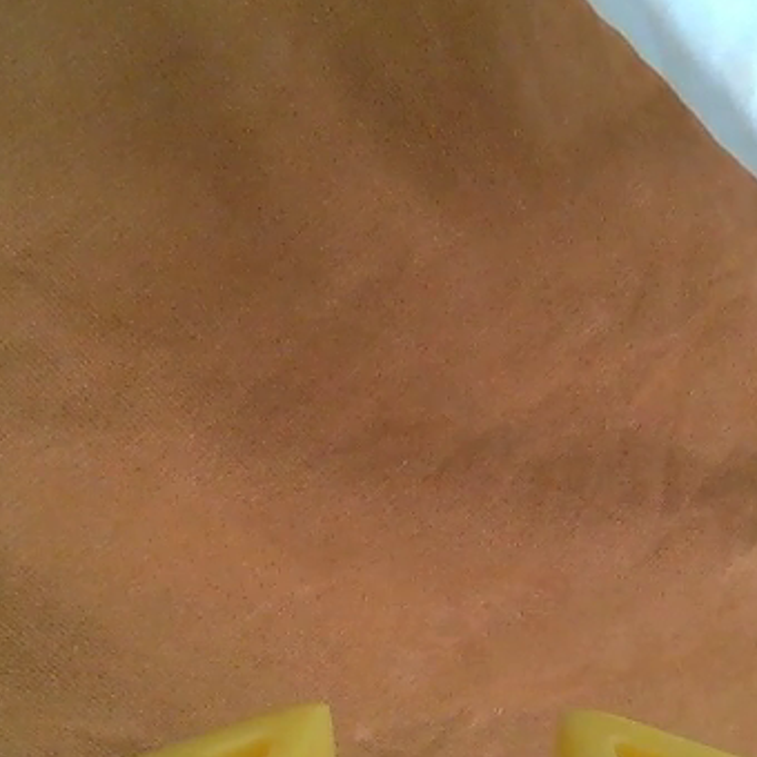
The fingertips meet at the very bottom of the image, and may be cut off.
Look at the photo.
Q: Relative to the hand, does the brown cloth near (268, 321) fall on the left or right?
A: Left.
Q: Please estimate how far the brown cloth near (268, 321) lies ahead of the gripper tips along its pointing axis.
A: About 7.9 centimeters.
